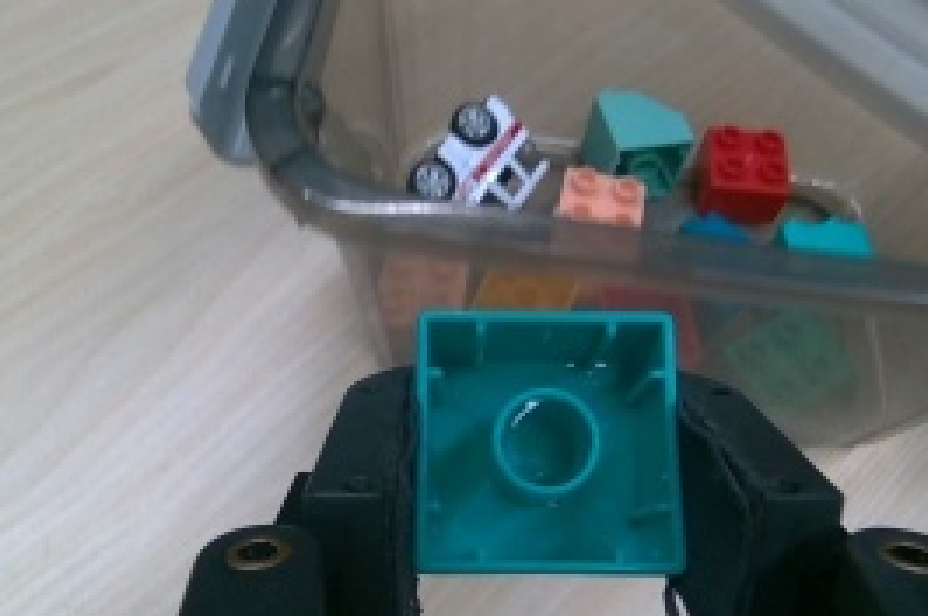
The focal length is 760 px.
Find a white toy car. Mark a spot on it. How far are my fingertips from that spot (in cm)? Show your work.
Where the fingertips would meet: at (537, 446), depth ≈ 11.4 cm
White toy car: at (474, 173), depth ≈ 26.6 cm
Forward = object depth - fingertip depth = 26.6 - 11.4 = 15.2 cm
Right of the fingertips ≈ -0.9 cm
Down from the fingertips ≈ -8.6 cm
Straight-line distance = √(forward² + right² + down²) = √(15.2² + (-0.9)² + (-8.6)²) = 17.5 cm
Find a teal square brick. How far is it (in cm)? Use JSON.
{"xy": [537, 456], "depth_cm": 10.5}
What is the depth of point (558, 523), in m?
0.100
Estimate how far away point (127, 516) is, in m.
0.255
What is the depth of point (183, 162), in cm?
31.4
